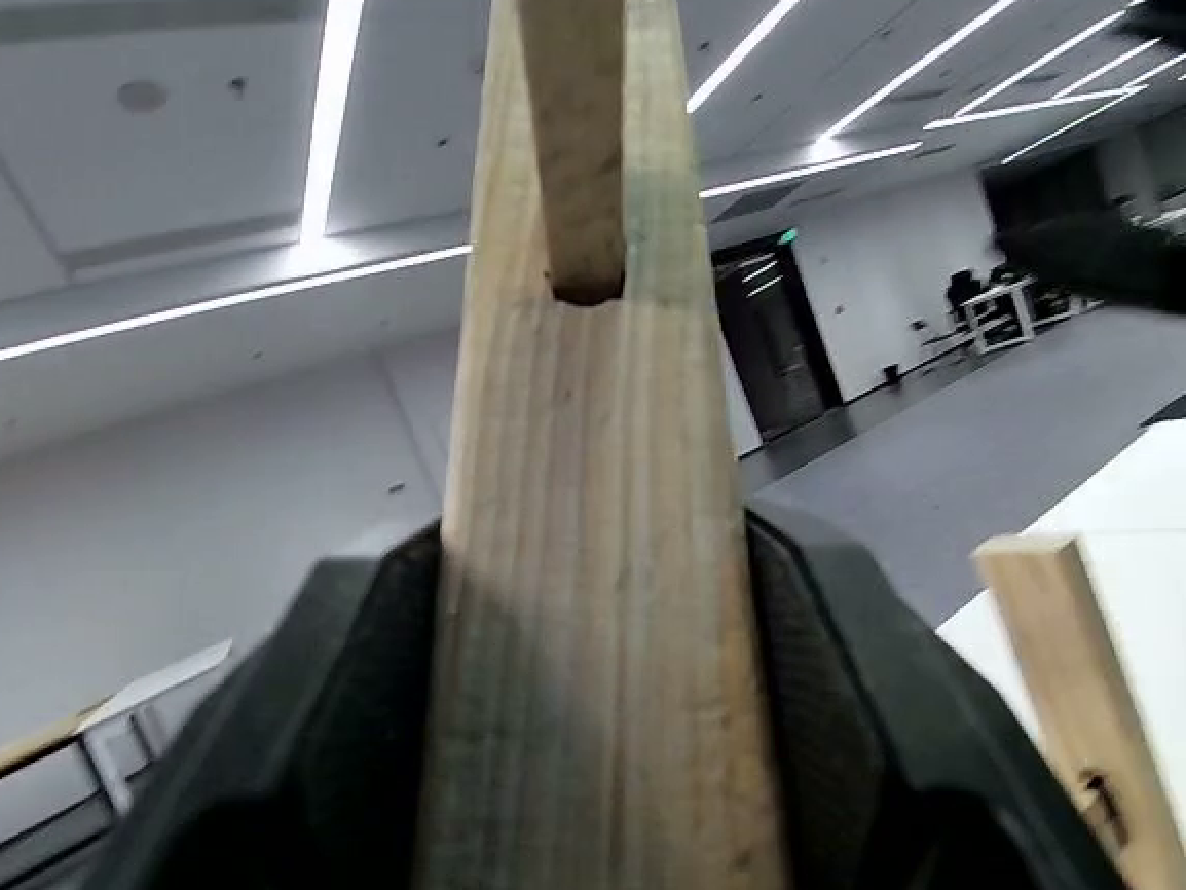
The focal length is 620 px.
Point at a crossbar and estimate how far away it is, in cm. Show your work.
Position in the image: (570, 116)
Opposite edges: (534, 137), (620, 137)
Size in the image = 620 - 534 = 86 px
Physical size: about 1.1 cm
Depth = focal length * physical size / size in the image = 620 * 1.1 / 86 = 7.9 cm
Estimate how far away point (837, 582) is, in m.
0.067
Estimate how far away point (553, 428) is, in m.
0.086
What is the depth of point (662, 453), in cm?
8.3
